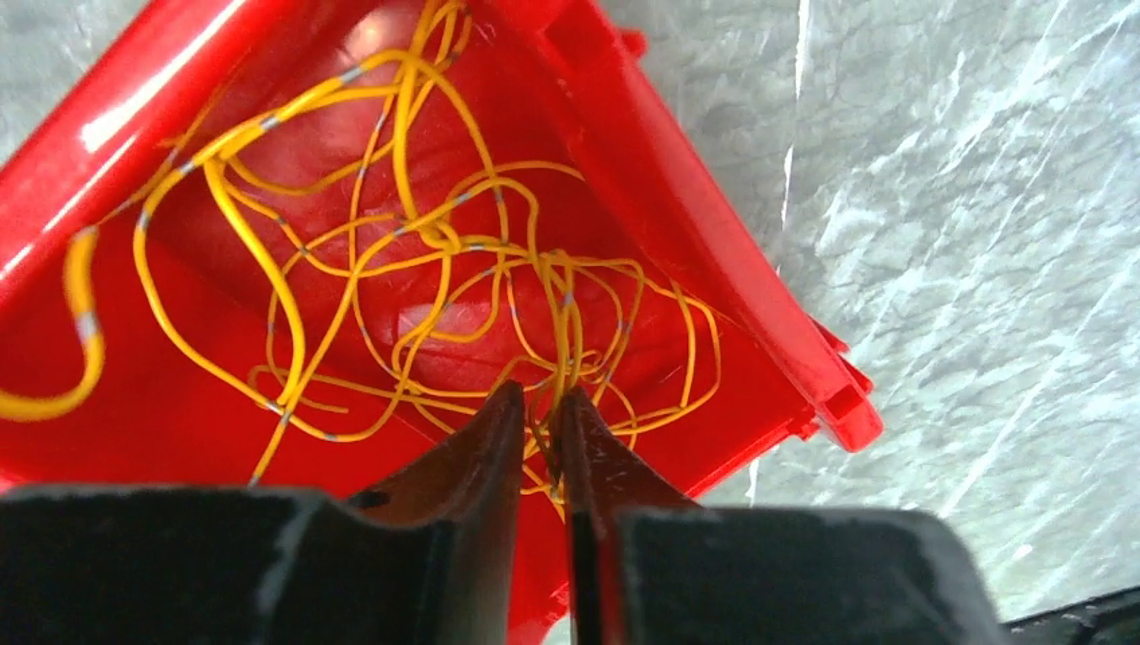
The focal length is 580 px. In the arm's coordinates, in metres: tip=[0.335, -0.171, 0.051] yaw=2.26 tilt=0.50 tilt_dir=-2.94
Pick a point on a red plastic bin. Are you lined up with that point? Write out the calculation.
Red plastic bin: at (227, 54)
Where the gripper would land: (521, 334)
Gap right in the picture ≈ -0.045 m
Gap up in the picture ≈ 0.080 m
Picture right, in the arm's axes = (cos(yaw), sin(yaw)) = (cos(2.26), sin(2.26)) = (-0.636, 0.772)
Picture up, in the arm's axes = (-sin(yaw), cos(yaw)) = (-0.772, -0.636)
Move = gap right * picture right + gap up * picture up = -0.045 * (-0.636, 0.772) + 0.080 * (-0.772, -0.636) = (-0.033, -0.086) m
Goal = tip + move = (0.335, -0.171) + (-0.033, -0.086) = (0.302, -0.257) m
Length of the move = sqrt((-0.033)^2 + (-0.086)^2) = 0.092 m
Lined up (within 0.02 m)? 0.092 >= 0.02, so no
